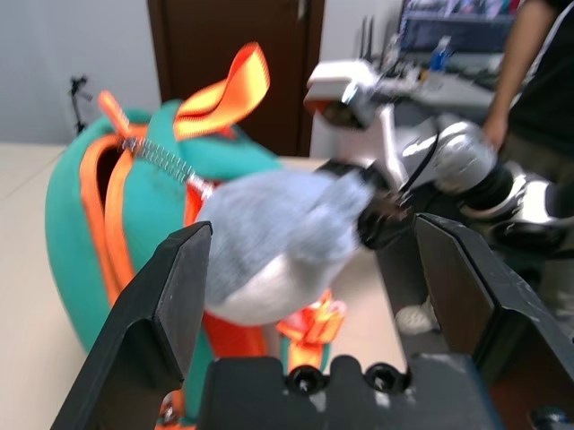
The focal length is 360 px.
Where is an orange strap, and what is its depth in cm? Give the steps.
Position in the image: (311, 329)
Opposite edges: (289, 351), (344, 315)
Size in the image = √((344 − 289)² + (351 − 315)²) = 66 px
True size ≈ 4.5 cm
Depth = focal length × true size / size in the image = 360 × 4.5 / 66 = 24.5 cm
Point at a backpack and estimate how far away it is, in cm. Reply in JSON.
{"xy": [117, 202], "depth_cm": 18.1}
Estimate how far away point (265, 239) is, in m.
0.142
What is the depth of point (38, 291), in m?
0.409
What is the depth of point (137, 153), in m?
0.196
